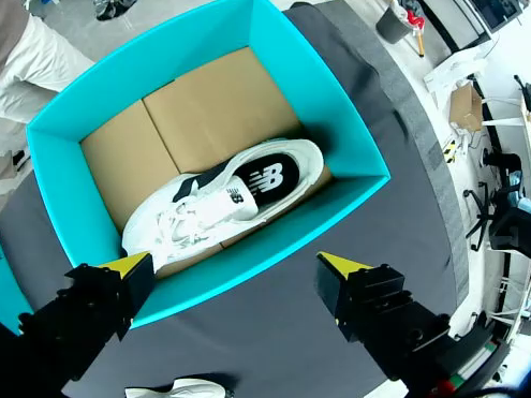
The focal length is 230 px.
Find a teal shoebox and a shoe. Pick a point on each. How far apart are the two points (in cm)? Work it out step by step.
Teal shoebox: at (244, 19), depth ≈ 28.1 cm
Shoe: at (198, 210), depth ≈ 25.5 cm
Offset in the image plane ≈ 27.9 cm
Depth offset = 28.1 - 25.5 = 2.6 cm
Straight-line distance = √(offset in the image plane² + depth offset²) = √(27.9² + 2.6²) = 28.0 cm
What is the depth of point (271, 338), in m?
0.333
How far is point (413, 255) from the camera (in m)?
0.352
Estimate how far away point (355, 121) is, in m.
0.226
